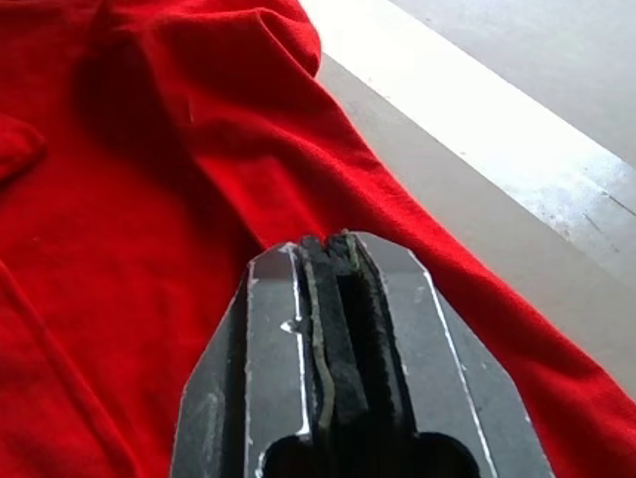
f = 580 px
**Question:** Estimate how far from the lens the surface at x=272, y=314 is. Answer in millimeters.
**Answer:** about 71 mm

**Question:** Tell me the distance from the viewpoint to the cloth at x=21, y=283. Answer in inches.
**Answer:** about 7.1 in

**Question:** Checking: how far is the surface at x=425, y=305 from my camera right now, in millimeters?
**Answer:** about 73 mm

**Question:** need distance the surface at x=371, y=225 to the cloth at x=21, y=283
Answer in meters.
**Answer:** about 0.116 m

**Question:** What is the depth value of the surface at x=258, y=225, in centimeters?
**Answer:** about 19.5 cm

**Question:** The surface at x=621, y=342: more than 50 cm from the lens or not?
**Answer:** no

